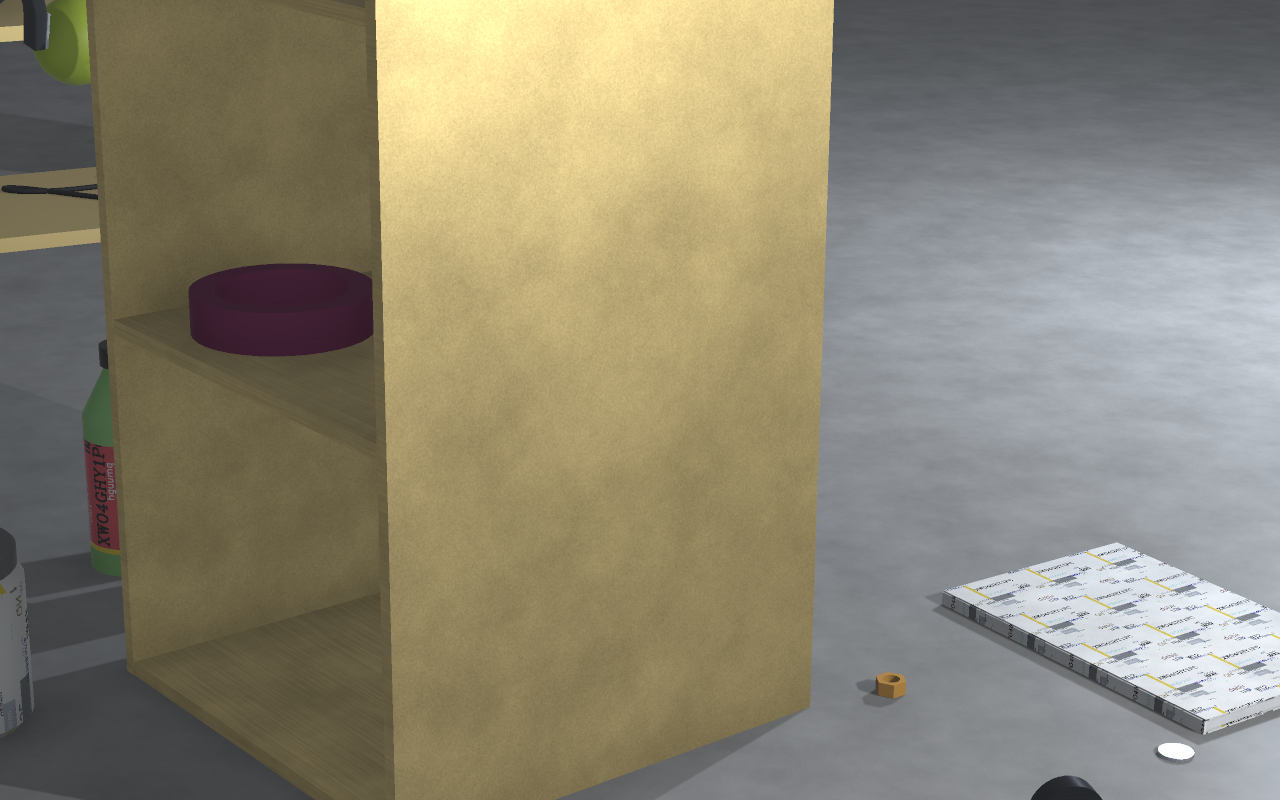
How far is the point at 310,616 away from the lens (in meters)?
1.494

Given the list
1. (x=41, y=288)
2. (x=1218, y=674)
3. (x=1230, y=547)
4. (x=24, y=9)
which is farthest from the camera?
(x=41, y=288)

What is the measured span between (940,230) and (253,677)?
3.981ft

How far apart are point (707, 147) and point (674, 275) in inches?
2.65

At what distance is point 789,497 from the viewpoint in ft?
4.411

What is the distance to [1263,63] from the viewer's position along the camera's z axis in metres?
3.352

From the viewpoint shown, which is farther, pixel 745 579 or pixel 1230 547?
pixel 1230 547

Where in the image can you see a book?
(1139, 632)

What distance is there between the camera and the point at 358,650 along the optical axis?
4.748ft

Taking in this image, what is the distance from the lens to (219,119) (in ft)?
4.509

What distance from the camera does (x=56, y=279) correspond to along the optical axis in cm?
224.9

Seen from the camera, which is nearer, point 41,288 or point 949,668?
point 949,668

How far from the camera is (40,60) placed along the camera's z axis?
1.786 m

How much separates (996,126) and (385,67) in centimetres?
191.8

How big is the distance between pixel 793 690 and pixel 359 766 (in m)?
0.253

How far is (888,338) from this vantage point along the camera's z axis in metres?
2.095

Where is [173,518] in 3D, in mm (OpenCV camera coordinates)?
(-271, 69, 1421)

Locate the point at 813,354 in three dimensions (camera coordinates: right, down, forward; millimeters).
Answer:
(94, -25, 1328)
